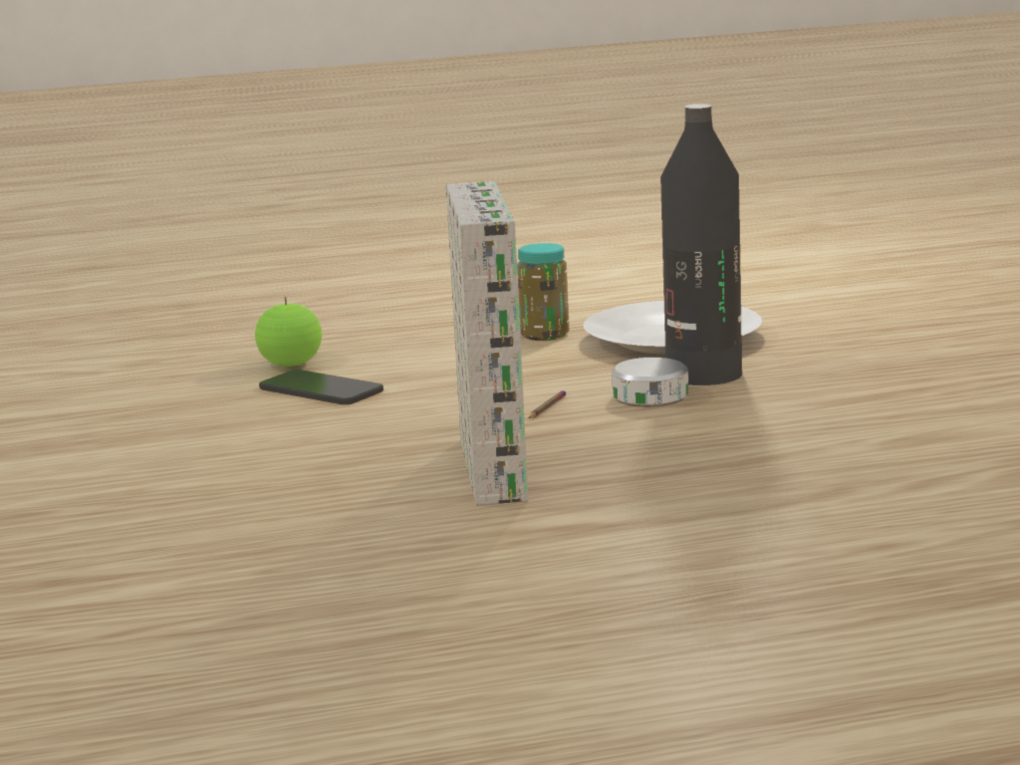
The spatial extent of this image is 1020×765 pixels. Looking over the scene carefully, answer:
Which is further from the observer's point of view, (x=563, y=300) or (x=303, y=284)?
(x=303, y=284)

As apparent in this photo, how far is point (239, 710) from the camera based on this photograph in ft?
4.996

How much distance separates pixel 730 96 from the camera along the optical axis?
14.319ft

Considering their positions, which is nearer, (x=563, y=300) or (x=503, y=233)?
(x=503, y=233)

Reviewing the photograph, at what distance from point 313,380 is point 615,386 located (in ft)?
1.204

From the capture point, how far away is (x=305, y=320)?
241.5 cm

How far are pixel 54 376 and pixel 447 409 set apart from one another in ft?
1.747

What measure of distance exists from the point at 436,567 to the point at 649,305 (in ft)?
2.817

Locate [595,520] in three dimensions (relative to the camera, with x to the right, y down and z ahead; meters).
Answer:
(0.079, 0.129, 1.881)

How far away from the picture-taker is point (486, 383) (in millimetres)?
1903

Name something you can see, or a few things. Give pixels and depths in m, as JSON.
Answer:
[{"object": "box", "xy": [487, 342], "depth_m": 1.891}, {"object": "jar", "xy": [543, 292], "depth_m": 2.478}]

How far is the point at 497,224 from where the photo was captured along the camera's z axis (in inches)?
73.27

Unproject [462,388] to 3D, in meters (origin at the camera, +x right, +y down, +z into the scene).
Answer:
(-0.047, 0.006, 2.019)

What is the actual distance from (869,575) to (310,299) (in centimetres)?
123.2

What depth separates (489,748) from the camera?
1.443 m

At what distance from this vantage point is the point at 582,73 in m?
4.829

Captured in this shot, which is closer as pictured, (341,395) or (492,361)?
(492,361)

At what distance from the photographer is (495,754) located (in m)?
1.433
